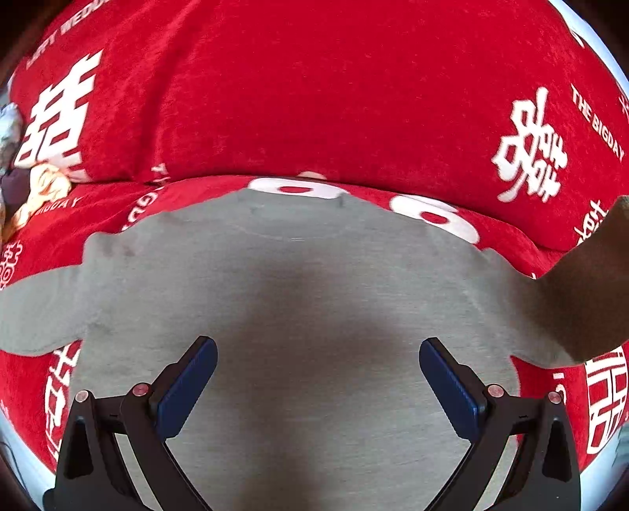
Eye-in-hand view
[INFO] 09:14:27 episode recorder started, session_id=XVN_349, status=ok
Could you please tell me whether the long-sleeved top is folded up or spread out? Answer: Spread out flat
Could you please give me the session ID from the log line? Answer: The session ID is XVN_349.
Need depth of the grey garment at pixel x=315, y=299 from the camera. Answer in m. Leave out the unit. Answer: 0.206
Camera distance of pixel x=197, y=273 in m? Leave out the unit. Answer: 0.209
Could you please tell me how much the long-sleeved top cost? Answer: The photo can't tell me that.
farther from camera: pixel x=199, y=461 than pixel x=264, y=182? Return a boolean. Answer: false
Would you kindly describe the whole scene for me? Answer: A grey long-sleeved top lies on red fabric decorated with white Chinese characters and English lettering. Two dark gripper fingers with blue pads reach in from the bottom of the view. Some other bunched-up cloth is visible at the left edge.
